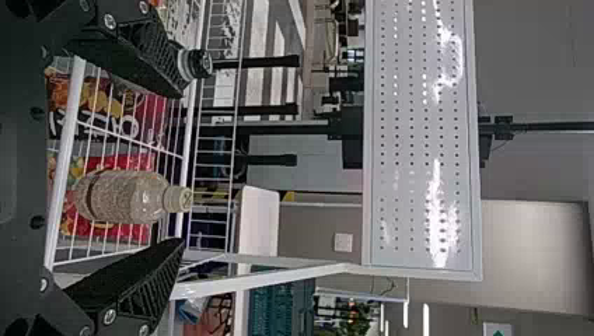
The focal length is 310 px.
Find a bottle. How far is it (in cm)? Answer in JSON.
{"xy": [121, 196], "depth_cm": 31.4}
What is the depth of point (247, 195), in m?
1.284
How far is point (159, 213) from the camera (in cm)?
33.3
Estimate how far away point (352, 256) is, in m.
2.090
